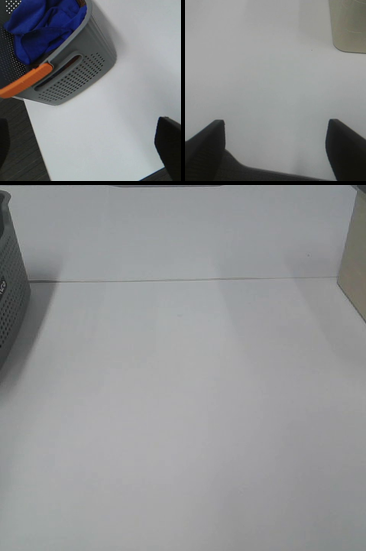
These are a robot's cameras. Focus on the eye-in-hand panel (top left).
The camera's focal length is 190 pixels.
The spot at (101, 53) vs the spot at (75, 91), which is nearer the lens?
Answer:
the spot at (101, 53)
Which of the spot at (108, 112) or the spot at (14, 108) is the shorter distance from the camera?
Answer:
the spot at (108, 112)
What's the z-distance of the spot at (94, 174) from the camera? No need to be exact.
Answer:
approx. 0.42 metres
